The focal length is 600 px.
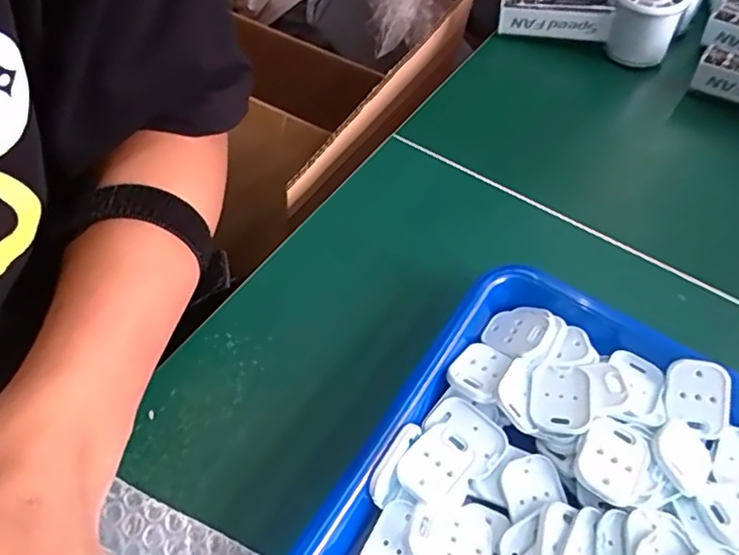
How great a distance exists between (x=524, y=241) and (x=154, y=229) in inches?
10.47

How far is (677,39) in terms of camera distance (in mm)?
572

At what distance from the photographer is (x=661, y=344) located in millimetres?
340

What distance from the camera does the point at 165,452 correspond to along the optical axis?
32.8 centimetres

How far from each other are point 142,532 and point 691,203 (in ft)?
1.623

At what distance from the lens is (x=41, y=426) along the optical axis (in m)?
0.219

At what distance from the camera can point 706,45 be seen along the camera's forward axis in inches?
20.90

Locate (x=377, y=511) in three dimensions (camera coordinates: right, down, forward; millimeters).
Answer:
(4, 112, 304)

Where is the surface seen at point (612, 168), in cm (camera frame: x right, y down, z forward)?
(23.1, -10.5, 56.9)

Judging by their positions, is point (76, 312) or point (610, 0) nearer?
point (76, 312)

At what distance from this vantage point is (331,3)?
2.742 feet

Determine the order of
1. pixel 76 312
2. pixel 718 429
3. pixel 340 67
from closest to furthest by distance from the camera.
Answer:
pixel 76 312 → pixel 718 429 → pixel 340 67

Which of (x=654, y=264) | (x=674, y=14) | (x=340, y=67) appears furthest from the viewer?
(x=340, y=67)

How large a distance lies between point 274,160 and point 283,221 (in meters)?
0.060

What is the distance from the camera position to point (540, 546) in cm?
29.1

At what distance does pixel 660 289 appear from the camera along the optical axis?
1.358ft

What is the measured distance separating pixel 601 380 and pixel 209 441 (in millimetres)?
211

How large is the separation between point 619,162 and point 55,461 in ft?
1.699

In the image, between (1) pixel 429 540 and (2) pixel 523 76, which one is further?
(2) pixel 523 76

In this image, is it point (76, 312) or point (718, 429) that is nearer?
point (76, 312)

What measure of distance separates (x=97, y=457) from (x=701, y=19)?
0.607 metres

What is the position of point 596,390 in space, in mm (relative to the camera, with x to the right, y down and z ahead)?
(118, 58, 323)

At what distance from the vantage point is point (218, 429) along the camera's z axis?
33.4cm
